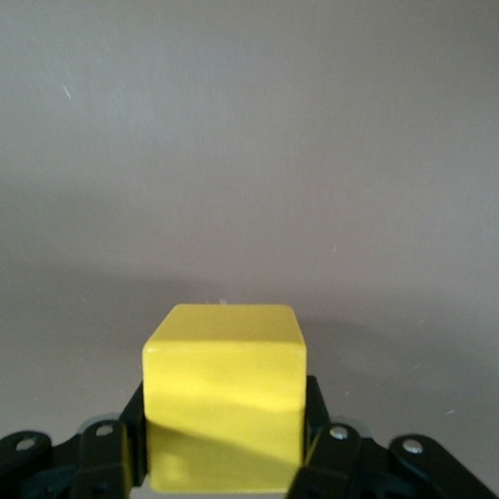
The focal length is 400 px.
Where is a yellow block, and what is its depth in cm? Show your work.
Pixel: (224, 366)
Endpoints: (145, 398), (305, 398)
Apparent size = 305 - 145 = 160 px
Physical size ≈ 5.1 cm
Depth = focal length · physical size / apparent size = 400 · 5.1 / 160 = 12.7 cm
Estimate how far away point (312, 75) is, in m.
0.220
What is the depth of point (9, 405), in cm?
25.3
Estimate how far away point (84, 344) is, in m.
0.245
